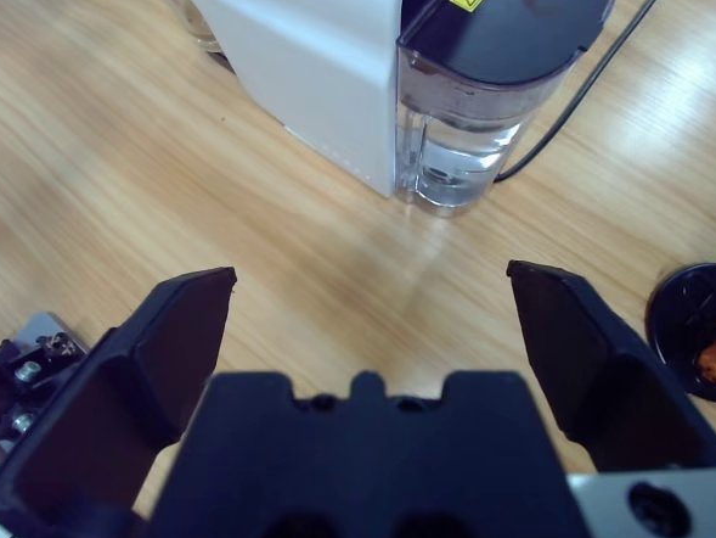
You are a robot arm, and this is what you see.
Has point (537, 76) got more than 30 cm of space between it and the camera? No
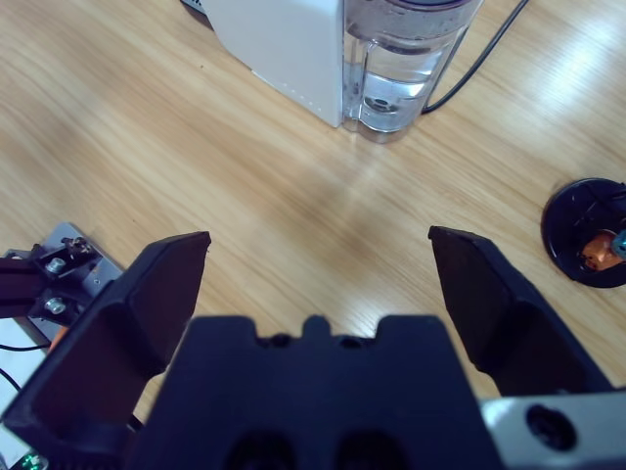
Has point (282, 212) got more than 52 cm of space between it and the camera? No
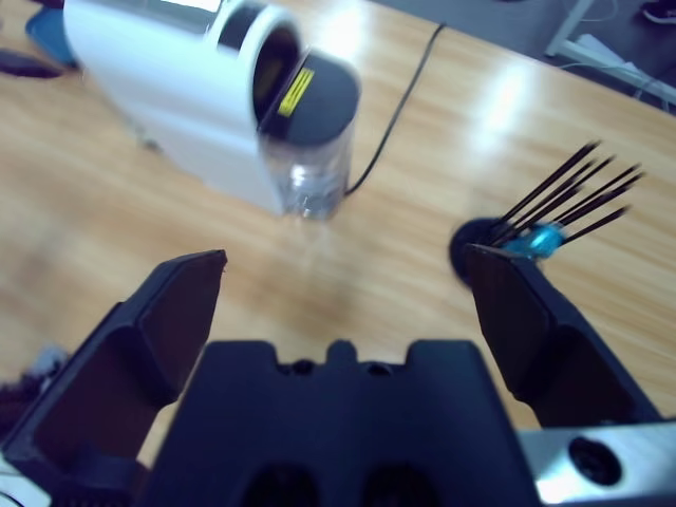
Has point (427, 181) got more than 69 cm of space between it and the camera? No
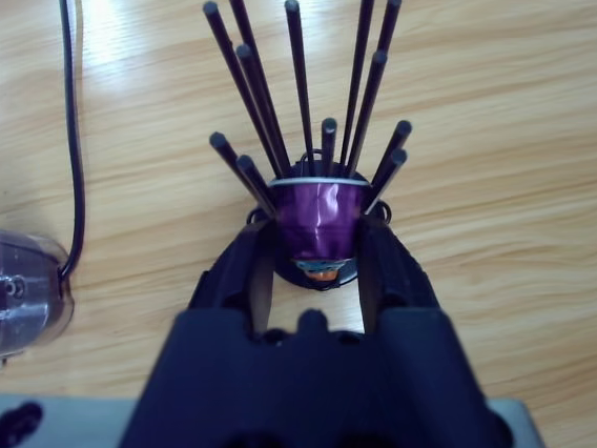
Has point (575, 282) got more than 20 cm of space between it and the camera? Yes
